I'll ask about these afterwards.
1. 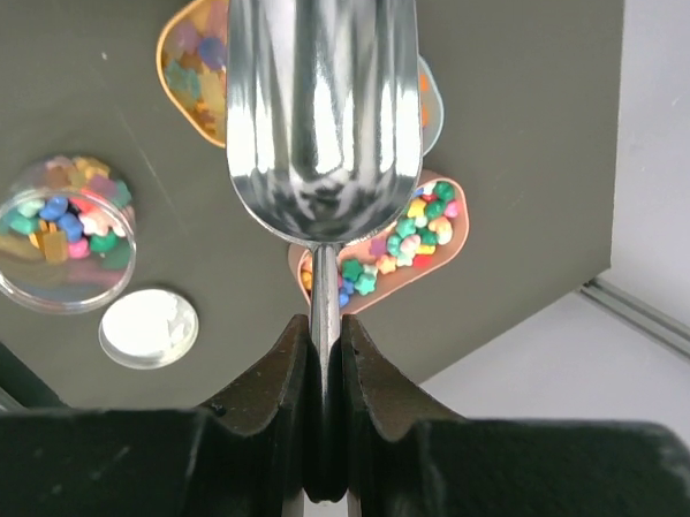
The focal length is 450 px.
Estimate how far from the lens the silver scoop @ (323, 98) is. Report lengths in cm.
11.7 centimeters
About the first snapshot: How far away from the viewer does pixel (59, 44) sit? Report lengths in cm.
31.0 centimeters
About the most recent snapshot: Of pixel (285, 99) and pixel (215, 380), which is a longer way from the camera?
pixel (215, 380)
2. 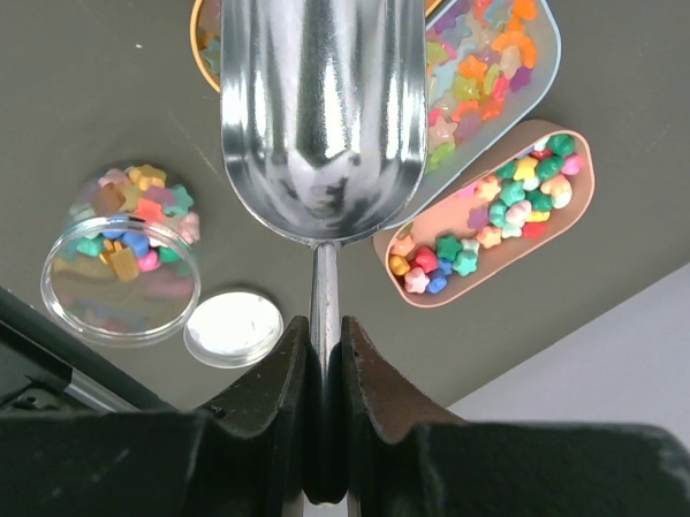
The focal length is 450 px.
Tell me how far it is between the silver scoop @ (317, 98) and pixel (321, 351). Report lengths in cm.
6.5 centimeters
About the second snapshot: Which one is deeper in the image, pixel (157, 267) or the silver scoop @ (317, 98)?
pixel (157, 267)
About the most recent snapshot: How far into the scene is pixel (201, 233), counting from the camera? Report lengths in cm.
35.4 centimeters
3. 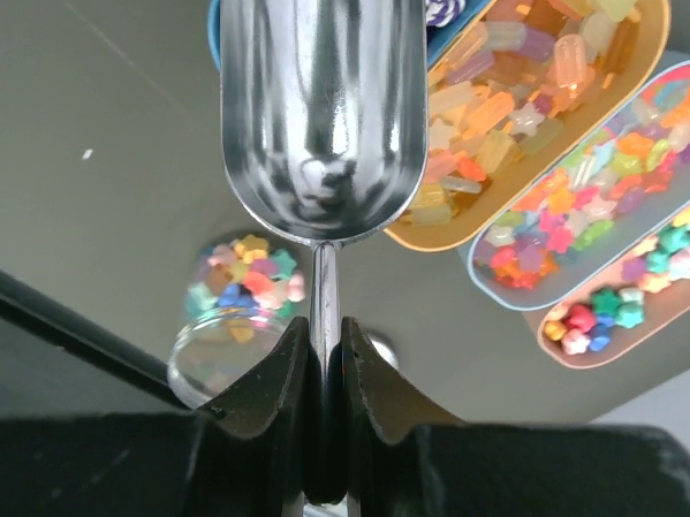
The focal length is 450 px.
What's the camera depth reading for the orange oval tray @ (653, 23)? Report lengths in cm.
24.4 centimeters
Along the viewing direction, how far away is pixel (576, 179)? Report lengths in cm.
32.0 centimeters
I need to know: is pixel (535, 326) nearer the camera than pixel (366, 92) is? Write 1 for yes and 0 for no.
0
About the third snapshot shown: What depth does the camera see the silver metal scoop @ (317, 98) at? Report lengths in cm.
11.3 centimeters
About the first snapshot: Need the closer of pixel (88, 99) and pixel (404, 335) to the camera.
pixel (88, 99)
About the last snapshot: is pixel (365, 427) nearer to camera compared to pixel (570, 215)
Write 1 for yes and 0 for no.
1
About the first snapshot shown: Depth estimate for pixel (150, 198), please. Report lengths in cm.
37.9 centimeters
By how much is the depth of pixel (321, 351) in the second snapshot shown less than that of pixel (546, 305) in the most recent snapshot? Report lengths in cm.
23.7 centimeters
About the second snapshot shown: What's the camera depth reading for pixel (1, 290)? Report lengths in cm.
34.0 centimeters
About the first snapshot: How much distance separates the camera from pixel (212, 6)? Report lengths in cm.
32.7 centimeters
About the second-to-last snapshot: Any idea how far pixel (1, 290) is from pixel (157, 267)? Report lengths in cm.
12.1 centimeters
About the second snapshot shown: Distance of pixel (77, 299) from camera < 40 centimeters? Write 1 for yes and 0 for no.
1
